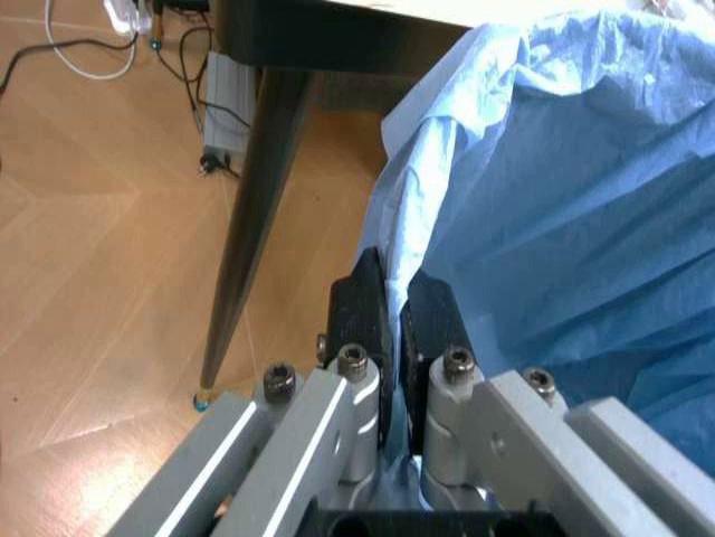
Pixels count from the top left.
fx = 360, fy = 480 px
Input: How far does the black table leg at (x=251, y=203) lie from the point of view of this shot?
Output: Estimated at 390 mm.
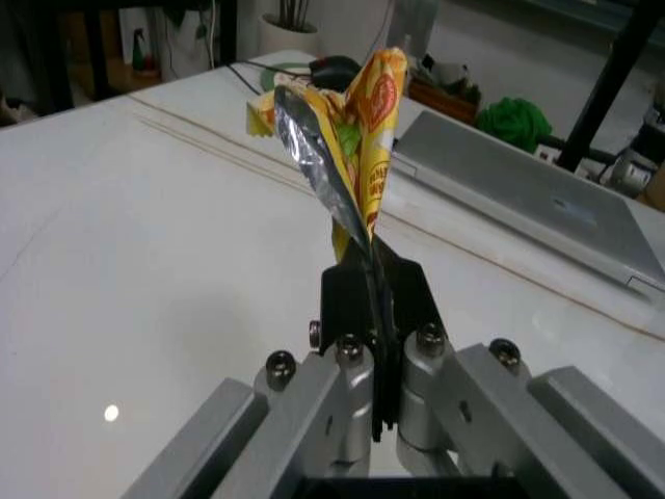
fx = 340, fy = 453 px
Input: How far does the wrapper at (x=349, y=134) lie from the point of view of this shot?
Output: Estimated at 145 mm.
